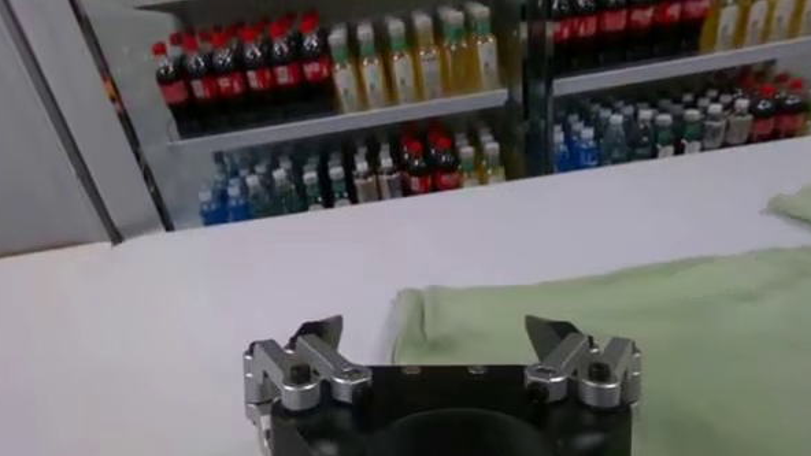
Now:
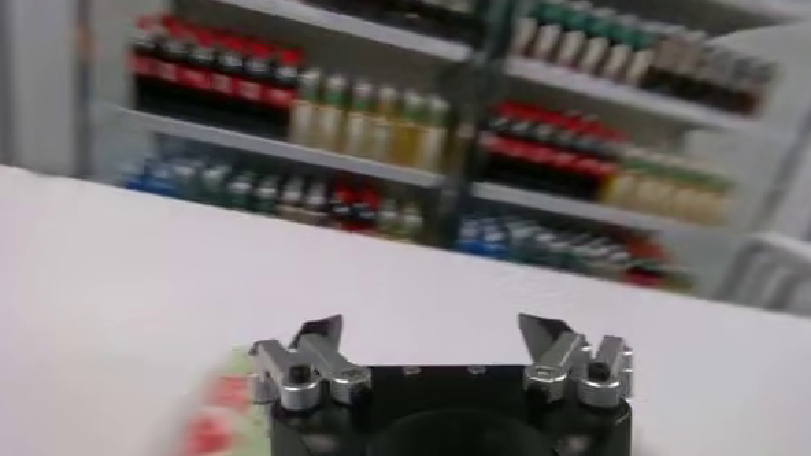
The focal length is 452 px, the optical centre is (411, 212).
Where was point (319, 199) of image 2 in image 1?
[389, 160]
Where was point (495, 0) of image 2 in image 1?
out of view
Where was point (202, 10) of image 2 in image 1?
[206, 13]
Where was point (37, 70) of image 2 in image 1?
[95, 134]
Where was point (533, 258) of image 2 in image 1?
[639, 140]
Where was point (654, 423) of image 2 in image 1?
out of view
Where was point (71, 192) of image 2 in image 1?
[151, 252]
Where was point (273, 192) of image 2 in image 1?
[341, 171]
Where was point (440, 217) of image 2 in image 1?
[519, 134]
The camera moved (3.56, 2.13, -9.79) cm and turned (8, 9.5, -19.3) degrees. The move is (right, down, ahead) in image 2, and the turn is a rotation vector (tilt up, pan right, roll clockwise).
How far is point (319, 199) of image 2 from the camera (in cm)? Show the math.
In image 1: (389, 160)
Lens distortion: small
Without the rotation = (389, 160) rotated by (-8, -9.5, 19.3) degrees = (323, 205)
Shift in y = 205 − 199 = 6 px, too small to triangulate
Estimated depth ≈ 133.4 cm
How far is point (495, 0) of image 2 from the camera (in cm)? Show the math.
In image 1: out of view, so can't triangulate
Estimated depth ≈ 111.3 cm
